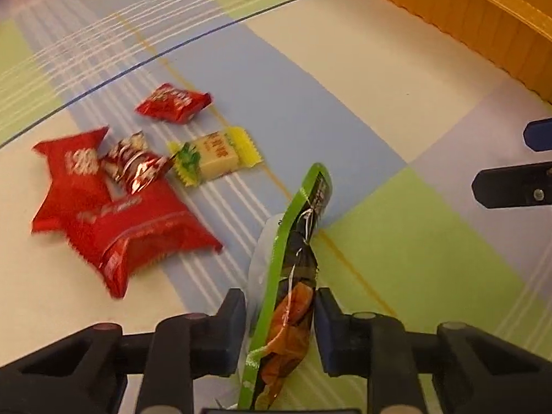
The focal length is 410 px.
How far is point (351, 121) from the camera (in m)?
0.246
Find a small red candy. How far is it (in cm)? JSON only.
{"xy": [174, 104], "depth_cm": 22.7}
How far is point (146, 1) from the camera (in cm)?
31.2
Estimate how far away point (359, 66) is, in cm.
27.5
